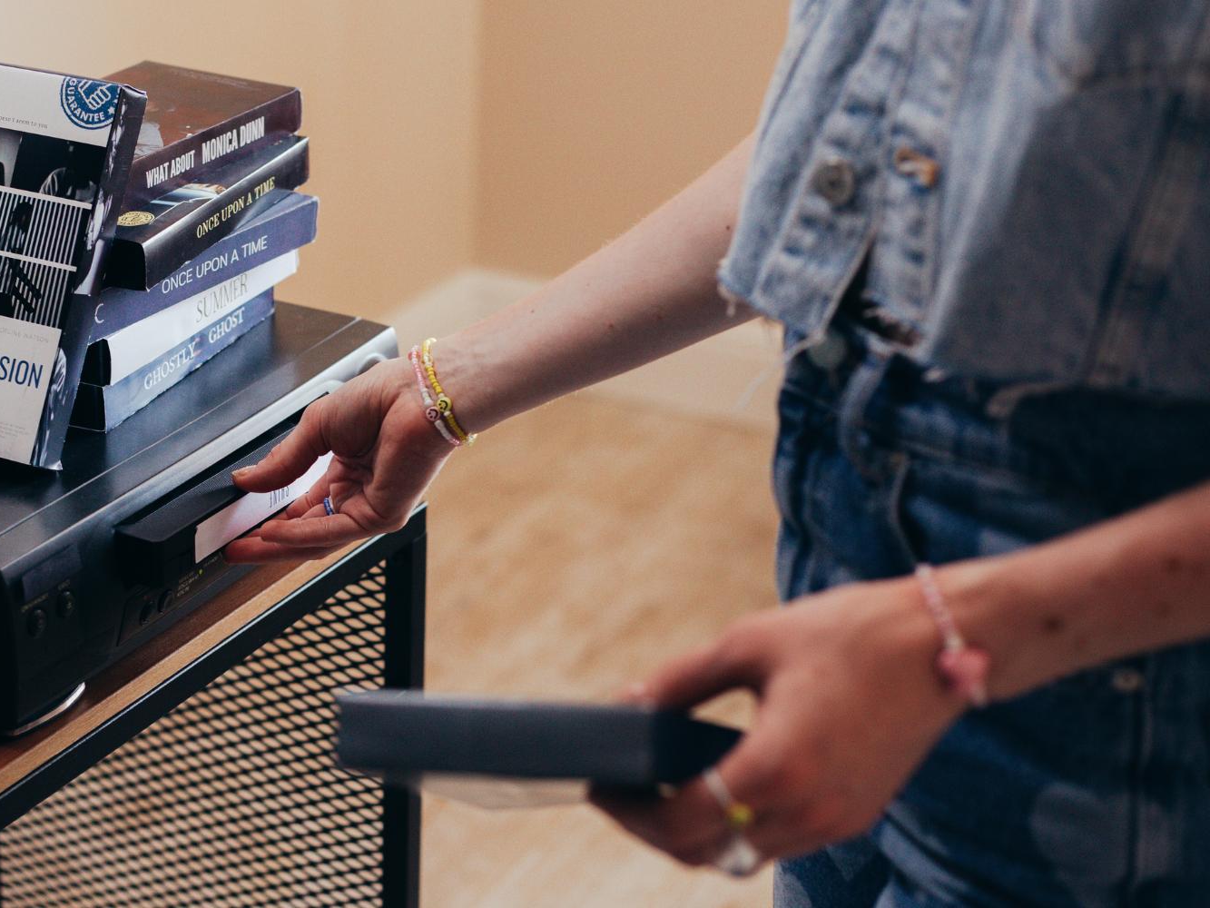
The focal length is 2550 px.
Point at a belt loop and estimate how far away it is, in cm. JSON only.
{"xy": [858, 410], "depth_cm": 102.2}
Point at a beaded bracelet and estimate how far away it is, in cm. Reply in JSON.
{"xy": [956, 646], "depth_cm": 93.3}
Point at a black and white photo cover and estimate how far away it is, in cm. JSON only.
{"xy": [1, 258], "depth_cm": 123.8}
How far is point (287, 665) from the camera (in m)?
1.515
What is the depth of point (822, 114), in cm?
102.5
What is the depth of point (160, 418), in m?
1.308
